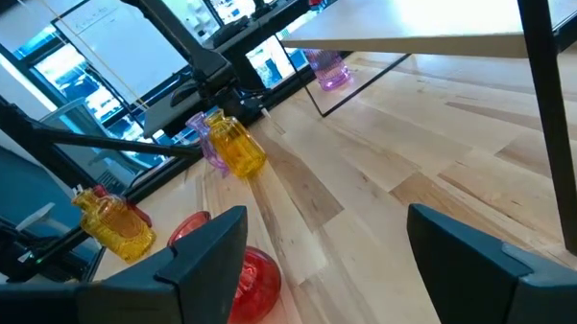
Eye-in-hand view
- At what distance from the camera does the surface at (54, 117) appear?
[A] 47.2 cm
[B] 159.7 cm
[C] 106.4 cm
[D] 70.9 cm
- B
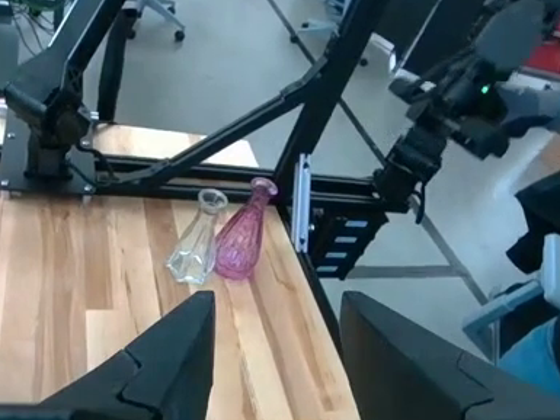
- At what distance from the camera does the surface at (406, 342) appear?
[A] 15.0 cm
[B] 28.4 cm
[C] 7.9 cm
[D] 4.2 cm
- C
